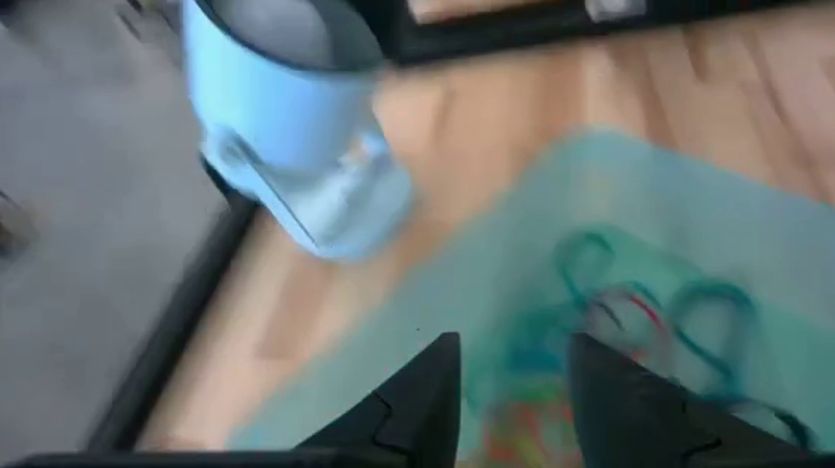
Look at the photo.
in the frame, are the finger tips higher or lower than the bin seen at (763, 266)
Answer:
In the frame, the finger tips appear lower than the bin seen at (763, 266).
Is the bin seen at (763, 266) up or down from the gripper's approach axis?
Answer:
The gripper should go down.
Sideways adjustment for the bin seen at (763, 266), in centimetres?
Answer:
Close to 14.6 cm right.
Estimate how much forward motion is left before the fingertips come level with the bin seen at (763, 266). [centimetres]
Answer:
Still 14.4 cm.
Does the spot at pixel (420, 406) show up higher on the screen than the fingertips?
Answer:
No.
